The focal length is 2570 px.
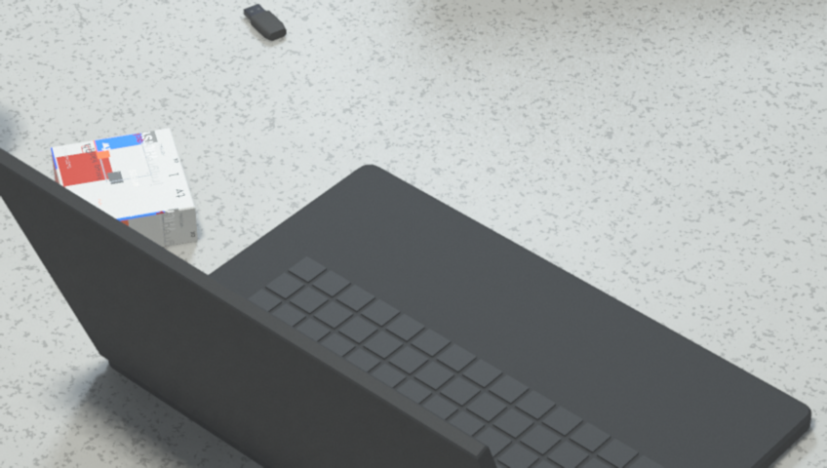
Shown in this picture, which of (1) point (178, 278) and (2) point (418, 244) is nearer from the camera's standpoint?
(1) point (178, 278)

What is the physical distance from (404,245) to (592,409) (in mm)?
173

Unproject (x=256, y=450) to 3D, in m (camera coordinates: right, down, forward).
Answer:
(-0.084, 0.116, 1.374)

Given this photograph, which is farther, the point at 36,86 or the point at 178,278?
the point at 36,86

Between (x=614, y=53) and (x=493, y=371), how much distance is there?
326 millimetres

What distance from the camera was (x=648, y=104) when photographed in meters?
1.632

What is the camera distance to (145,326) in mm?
1325

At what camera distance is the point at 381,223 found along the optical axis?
1.526m

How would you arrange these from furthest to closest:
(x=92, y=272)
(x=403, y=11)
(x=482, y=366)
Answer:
(x=403, y=11), (x=482, y=366), (x=92, y=272)

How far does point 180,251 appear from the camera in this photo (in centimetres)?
152.6

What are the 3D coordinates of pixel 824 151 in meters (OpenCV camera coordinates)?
(0.256, -0.051, 1.596)

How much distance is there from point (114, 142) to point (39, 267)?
0.096 meters

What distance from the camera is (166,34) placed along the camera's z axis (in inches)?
66.56

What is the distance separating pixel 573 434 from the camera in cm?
139.1

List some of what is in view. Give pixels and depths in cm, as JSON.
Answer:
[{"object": "laptop", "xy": [405, 326], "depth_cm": 145.7}, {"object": "box", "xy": [133, 182], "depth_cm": 153.2}]

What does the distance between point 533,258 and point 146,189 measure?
0.768ft

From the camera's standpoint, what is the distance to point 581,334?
145.2 centimetres

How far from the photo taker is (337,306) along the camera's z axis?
4.820 ft
